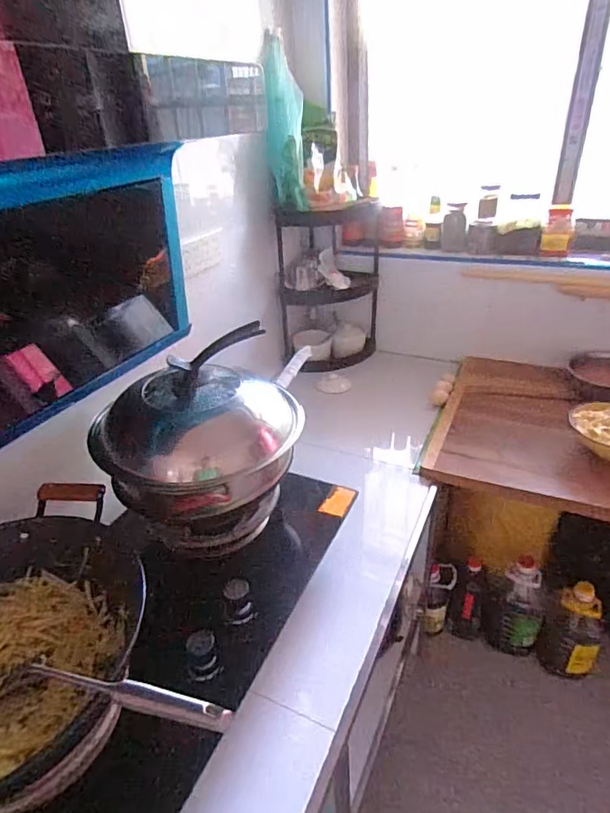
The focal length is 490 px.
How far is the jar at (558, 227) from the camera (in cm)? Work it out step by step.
Endpoints: (562, 204), (553, 256)
Actual size ≈ 15.2 cm
Apparent size = √((562 - 553)² + (256 - 204)²) = 53 px
Distance from the camera = focal length · actual size / apparent size = 490 · 15.2 / 53 = 140.5 cm
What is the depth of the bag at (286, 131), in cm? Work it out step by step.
Endpoints: (278, 33), (291, 208)
Actual size ≈ 46.8 cm
Apparent size = √((291 - 278)² + (208 - 33)²) = 175 px
Distance from the camera = focal length · actual size / apparent size = 490 · 46.8 / 175 = 131.0 cm
